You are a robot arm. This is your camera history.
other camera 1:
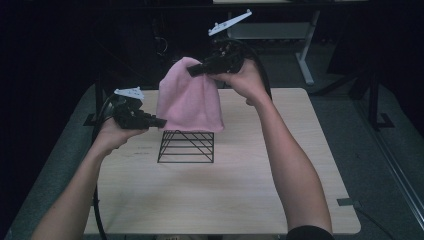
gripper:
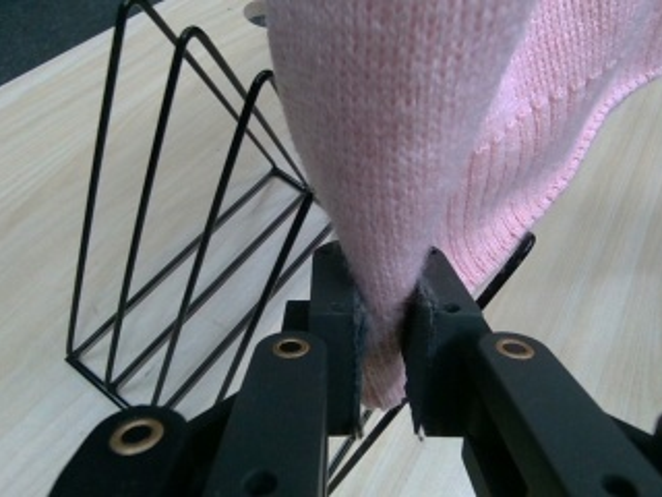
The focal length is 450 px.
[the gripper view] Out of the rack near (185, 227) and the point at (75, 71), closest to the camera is the rack near (185, 227).
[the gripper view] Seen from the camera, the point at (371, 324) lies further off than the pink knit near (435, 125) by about twenty-nine millimetres.
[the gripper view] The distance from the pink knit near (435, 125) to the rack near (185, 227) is two hundred eighty-three millimetres.
